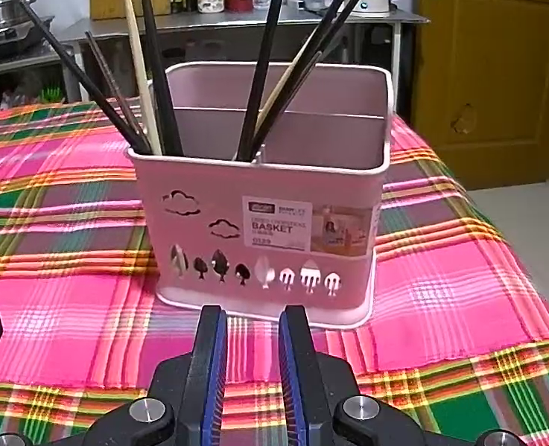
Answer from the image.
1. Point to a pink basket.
column 264, row 228
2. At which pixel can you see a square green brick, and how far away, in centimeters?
I can't find the square green brick in this picture.
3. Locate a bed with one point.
The camera can't see the bed from here.
